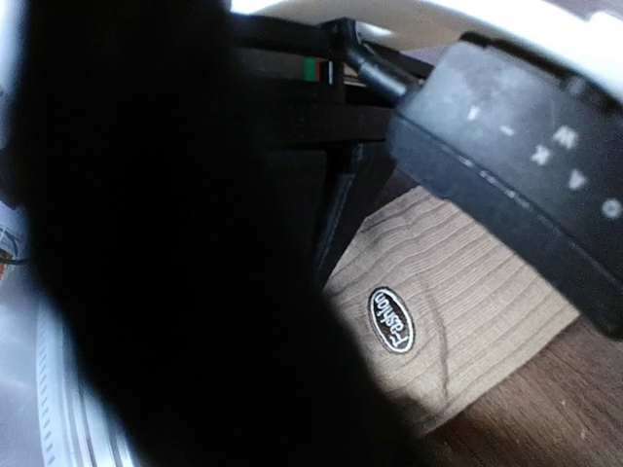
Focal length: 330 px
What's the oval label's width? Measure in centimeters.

Around 1.3 cm

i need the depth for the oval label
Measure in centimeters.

Around 11.1 cm

